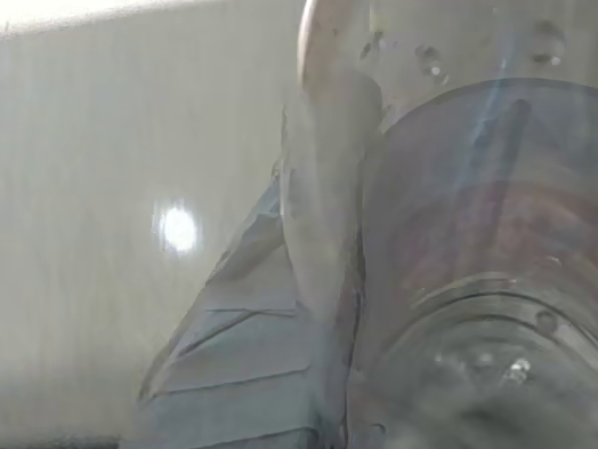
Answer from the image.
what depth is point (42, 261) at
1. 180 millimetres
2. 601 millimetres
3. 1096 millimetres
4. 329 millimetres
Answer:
4
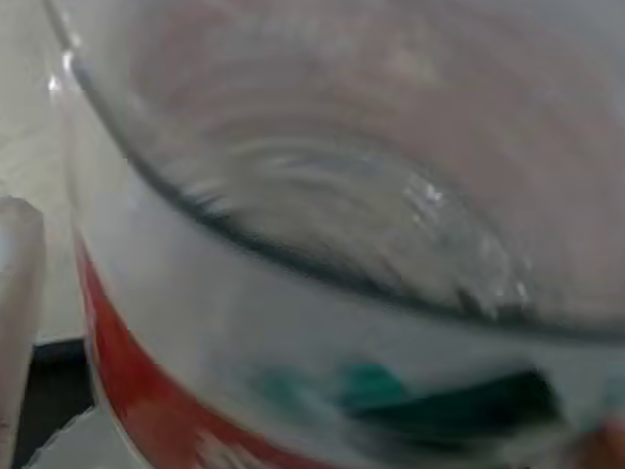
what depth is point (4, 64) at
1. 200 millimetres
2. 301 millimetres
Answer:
1
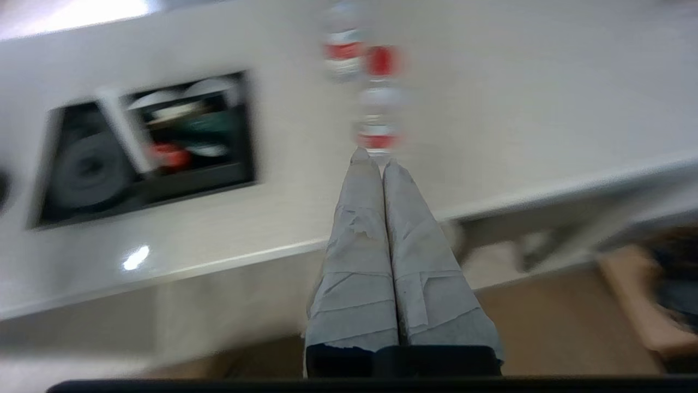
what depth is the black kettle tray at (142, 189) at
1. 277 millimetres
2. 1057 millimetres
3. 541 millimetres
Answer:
3
